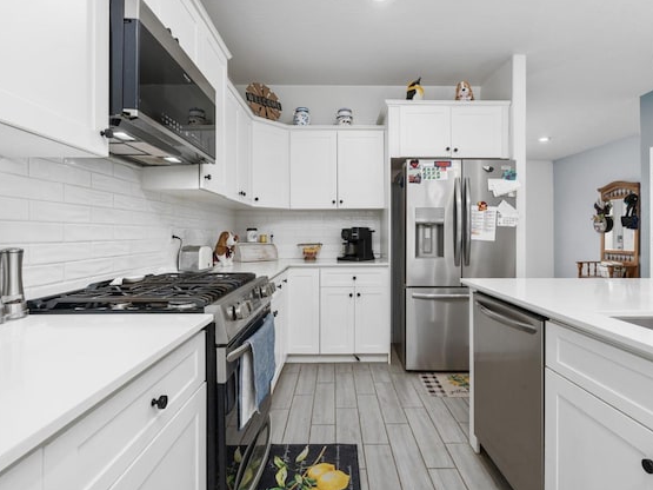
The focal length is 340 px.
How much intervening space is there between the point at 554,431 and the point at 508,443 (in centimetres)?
36

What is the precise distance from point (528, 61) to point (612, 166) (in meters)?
4.11

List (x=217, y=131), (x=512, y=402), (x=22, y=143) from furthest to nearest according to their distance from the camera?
(x=217, y=131) > (x=512, y=402) > (x=22, y=143)

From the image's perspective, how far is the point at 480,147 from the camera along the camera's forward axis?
9.76 feet

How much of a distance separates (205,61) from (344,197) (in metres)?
1.70

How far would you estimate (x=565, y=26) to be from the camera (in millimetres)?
2572

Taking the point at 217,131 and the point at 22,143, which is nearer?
the point at 22,143

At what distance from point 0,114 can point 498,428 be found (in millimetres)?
1984

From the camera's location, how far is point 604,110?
4.40 m

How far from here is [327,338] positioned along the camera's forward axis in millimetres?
3049

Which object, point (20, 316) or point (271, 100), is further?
point (271, 100)

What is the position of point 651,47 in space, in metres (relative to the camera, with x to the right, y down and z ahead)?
(2.81, -1.70, 2.86)

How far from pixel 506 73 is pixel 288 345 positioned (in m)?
3.14

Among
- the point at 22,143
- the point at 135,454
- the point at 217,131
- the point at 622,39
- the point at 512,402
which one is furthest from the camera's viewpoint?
the point at 622,39

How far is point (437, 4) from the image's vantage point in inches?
91.2

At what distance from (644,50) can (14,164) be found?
442 centimetres

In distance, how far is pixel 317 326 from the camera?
9.98 feet

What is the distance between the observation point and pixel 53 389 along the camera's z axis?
0.58 metres

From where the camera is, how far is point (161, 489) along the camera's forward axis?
851mm

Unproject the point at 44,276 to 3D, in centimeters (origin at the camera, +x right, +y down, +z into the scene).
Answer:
(-102, 11, 129)

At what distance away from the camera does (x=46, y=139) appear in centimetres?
92

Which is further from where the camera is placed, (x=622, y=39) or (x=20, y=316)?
(x=622, y=39)

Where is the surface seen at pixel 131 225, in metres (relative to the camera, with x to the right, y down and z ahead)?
(-1.01, -0.10, 1.83)
